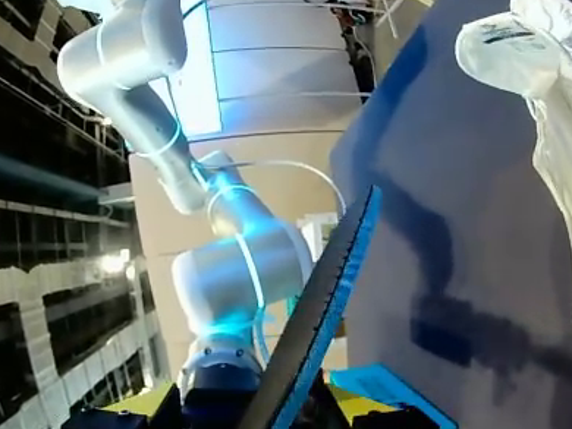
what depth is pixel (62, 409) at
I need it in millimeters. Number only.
3344
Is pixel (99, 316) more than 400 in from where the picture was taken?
No.
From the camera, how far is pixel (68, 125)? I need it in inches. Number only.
186.3
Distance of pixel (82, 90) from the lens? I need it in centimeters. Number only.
34.6
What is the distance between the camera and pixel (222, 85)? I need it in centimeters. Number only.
221.7
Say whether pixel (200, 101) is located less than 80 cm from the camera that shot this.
No.
